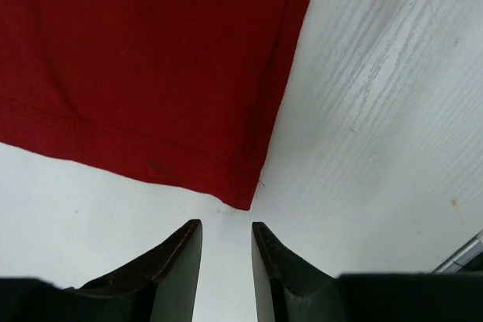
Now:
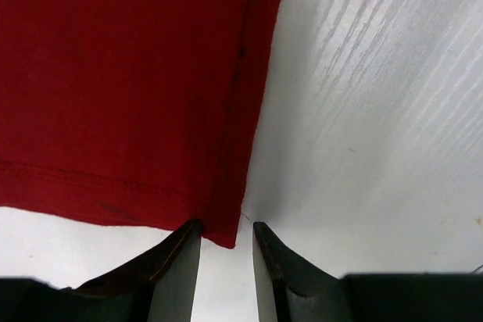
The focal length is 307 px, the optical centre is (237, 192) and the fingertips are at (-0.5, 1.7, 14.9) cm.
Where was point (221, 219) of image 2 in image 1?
[241, 183]
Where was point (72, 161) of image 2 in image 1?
[135, 122]
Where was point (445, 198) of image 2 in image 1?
[425, 178]
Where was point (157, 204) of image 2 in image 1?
[194, 165]
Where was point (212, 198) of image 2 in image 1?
[237, 162]
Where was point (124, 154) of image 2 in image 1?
[176, 119]
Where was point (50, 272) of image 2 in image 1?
[89, 228]
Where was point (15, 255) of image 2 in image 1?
[63, 209]
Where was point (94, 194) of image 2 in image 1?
[145, 153]
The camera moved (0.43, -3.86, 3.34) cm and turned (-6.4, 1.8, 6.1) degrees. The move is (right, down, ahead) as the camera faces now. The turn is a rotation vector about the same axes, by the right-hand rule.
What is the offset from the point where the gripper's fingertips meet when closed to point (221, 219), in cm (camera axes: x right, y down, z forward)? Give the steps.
Same point in image 1: (241, 183)
Lens distortion: small
With the camera's turn undone = (241, 183) rotated by (6.4, -1.8, -6.1) degrees = (229, 149)
Parallax in y = 149 - 219 = -70 px
Pixels from centre = 149 - 192 = -43 px
Depth = (focal length · move down - pixels from centre · move ahead) / parallax = (307 · (-3.86) - (-43) · 3.34) / (-70) = (-1185.02 - (-143.62)) / (-70) = -1041.4 / (-70) = 14.9 cm
Right of the camera = (x - centre x) · depth / focal length = (221 - 237) · 14.9 / 307 = -0.8 cm
Down from the camera = (y - centre y) · depth / focal length = (219 - 192) · 14.9 / 307 = 1.3 cm
From the fingertips = (right, down, depth) - fingertips = (-0.8, 1.3, 14.9) - (-0.5, 1.7, 14.9) = (-0.3, -0.4, 0.0) cm
If I closed now, would that point be between the fingertips? yes
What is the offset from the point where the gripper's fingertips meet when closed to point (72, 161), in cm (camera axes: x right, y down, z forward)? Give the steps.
Same point in image 1: (135, 122)
Lens distortion: small
With the camera's turn undone = (135, 122) rotated by (6.4, -1.8, -6.1) degrees = (112, 96)
Parallax in y = 96 - 161 = -65 px
Pixels from centre = 96 - 192 = -96 px
Depth = (focal length · move down - pixels from centre · move ahead) / parallax = (307 · (-3.86) - (-96) · 3.34) / (-65) = (-1185.02 - (-320.64)) / (-65) = -864.38 / (-65) = 13.3 cm
Right of the camera = (x - centre x) · depth / focal length = (72 - 237) · 13.3 / 307 = -7.1 cm
Down from the camera = (y - centre y) · depth / focal length = (161 - 192) · 13.3 / 307 = -1.3 cm
From the fingertips = (right, down, depth) - fingertips = (-7.1, -1.3, 13.3) - (-0.5, 1.7, 14.9) = (-6.6, -3.0, -1.6) cm
If I closed now, would that point be between the fingertips? no
